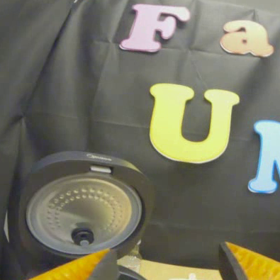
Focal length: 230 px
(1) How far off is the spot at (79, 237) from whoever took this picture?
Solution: About 38.1 centimeters.
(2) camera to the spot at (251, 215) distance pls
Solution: Looks like 75.2 centimeters.
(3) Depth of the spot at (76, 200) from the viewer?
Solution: I'd say 37.5 centimeters.
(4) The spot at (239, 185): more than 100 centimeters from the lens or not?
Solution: Nope
